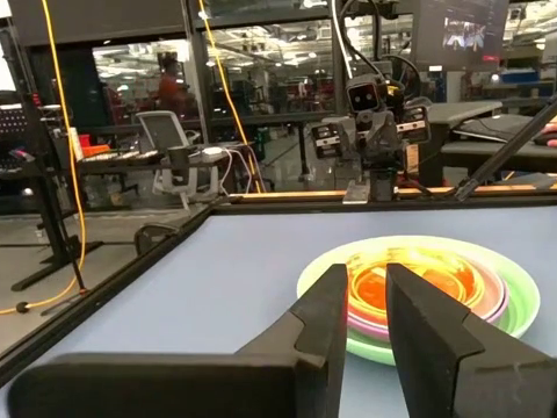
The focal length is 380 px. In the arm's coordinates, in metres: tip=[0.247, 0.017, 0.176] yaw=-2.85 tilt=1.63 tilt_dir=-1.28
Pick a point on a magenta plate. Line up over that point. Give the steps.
Magenta plate: pixel (491, 300)
Spot straight below the gripper: below the image
Offset right in the image ≈ 0.139 m
Offset up in the image ≈ 0.224 m
Image right, in the arm's axes = (cos(yaw), sin(yaw)) = (cos(-2.85), sin(-2.85)) = (-0.958, -0.287)
Image up, in the arm's axes = (-sin(yaw), cos(yaw)) = (0.287, -0.958)
Move = offset right × image right + offset up × image up = 0.139 × (-0.958, -0.287) + 0.224 × (0.287, -0.958) = (-0.069, -0.254) m
Target = tip + move = (0.247, 0.017) + (-0.069, -0.254) = (0.178, -0.237) m
Distance to move = √((-0.069)² + (-0.254)²) = 0.263 m
Lined up before the move (within 0.02 m)? 0.263 ≥ 0.02, so no
